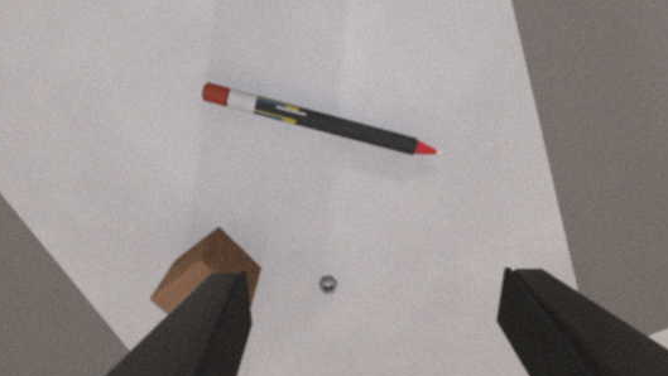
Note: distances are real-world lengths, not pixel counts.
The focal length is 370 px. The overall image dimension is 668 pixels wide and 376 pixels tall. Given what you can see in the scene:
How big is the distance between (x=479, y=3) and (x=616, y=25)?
71 mm

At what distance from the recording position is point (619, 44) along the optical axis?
18.4 centimetres

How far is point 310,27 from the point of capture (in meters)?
0.175

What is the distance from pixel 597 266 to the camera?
0.770ft

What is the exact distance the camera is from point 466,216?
8.54 inches

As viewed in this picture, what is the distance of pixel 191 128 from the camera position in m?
0.192

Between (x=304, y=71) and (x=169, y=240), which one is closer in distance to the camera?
(x=304, y=71)

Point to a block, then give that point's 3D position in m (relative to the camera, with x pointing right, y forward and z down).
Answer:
(200, 265), at (-0.066, 0.181, 0.038)

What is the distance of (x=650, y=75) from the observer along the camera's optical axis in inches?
7.49

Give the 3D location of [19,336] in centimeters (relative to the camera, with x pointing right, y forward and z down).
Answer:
(-20.4, 24.1, 9.6)

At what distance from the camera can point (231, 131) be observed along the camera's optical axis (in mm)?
193

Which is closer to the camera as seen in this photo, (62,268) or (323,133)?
(323,133)

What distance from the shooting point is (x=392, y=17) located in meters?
0.174

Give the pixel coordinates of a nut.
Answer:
(331, 288)

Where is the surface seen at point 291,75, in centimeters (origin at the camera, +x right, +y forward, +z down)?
(-2.2, 18.3, -5.7)

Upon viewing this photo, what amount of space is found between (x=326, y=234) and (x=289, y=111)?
3.01 inches

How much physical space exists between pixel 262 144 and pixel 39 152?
4.62 inches

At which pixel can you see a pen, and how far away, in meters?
(315, 120), 0.183 meters

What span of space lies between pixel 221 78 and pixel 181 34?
0.027 m
